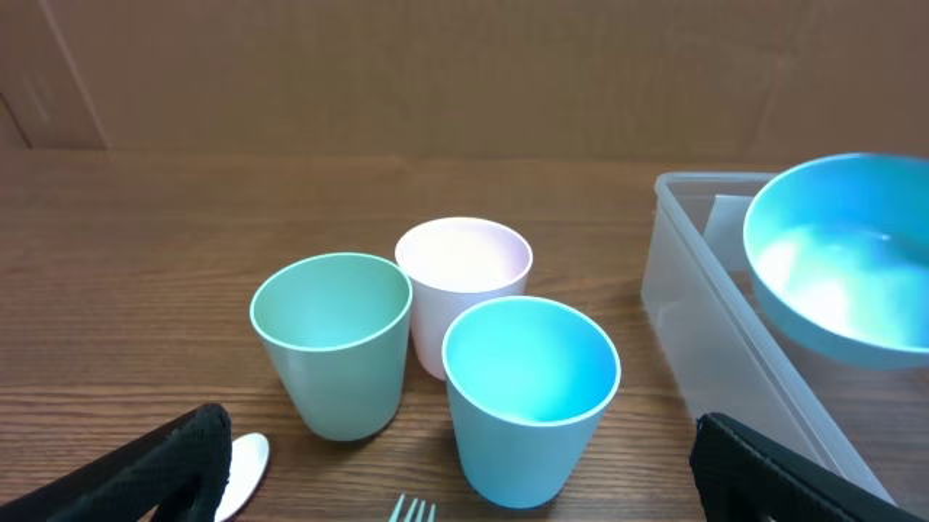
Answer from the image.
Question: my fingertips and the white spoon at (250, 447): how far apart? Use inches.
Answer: 8.0 inches

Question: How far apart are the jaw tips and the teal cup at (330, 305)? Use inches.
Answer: 7.7 inches

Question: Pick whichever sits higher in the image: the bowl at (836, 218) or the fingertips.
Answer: the bowl at (836, 218)

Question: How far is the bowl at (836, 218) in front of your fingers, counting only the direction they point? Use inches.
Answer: 7.9 inches

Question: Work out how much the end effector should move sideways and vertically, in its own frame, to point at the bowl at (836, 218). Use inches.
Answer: right 9.0 inches and down 1.2 inches

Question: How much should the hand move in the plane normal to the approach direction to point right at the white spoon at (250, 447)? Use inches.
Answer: left 4.5 inches and down 5.0 inches

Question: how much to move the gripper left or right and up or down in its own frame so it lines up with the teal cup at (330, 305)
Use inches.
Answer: left 3.1 inches and down 2.8 inches

